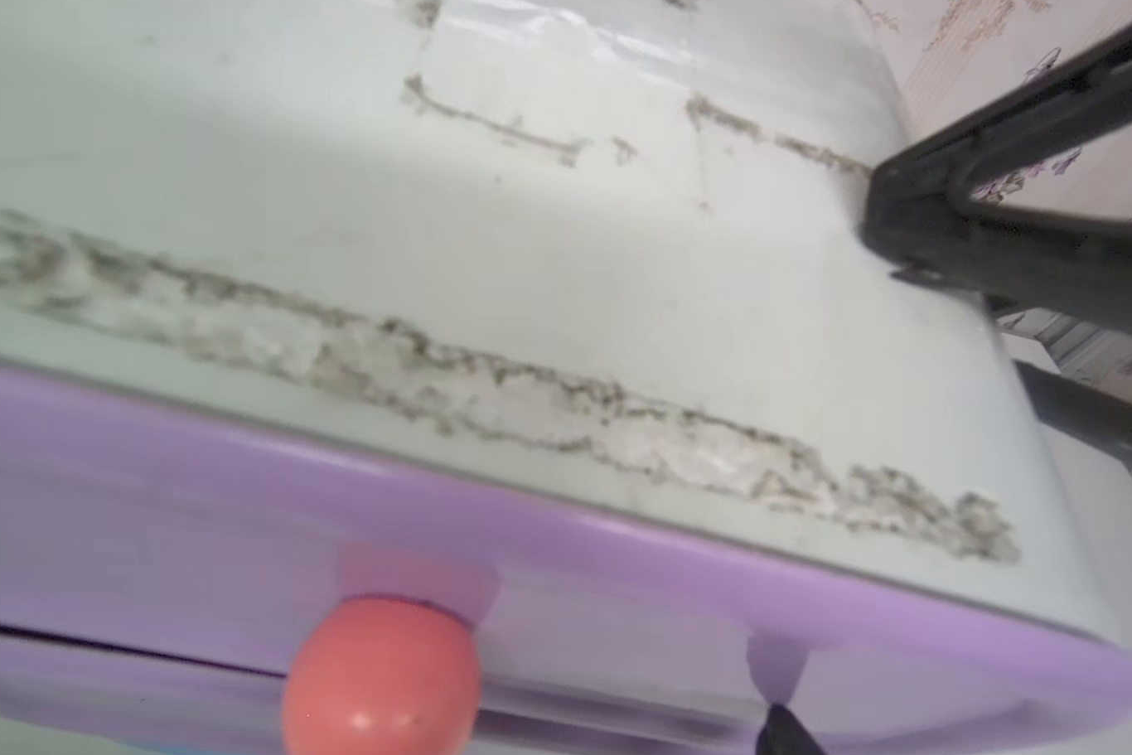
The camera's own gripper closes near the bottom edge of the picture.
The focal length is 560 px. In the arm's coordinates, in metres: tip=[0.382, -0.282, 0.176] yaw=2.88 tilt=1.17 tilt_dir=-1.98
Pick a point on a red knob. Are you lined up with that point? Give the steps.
Red knob: pixel (379, 704)
Going straight down, the gripper lands at: (601, 735)
Error right in the picture ≈ -0.035 m
Error up in the picture ≈ -0.004 m
Picture right, in the arm's axes = (cos(yaw), sin(yaw)) = (cos(2.88), sin(2.88)) = (-0.966, 0.259)
Picture up, in the arm's axes = (-sin(yaw), cos(yaw)) = (-0.259, -0.966)
Move = error right × picture right + error up × picture up = -0.035 × (-0.966, 0.259) + (-0.004) × (-0.259, -0.966) = (0.035, -0.005) m
Goal = tip + move = (0.382, -0.282) + (0.035, -0.005) = (0.417, -0.287) m
Length of the move = √(0.035² + (-0.005)²) = 0.035 m
Lined up (within 0.02 m)? 0.035 ≥ 0.02, so no
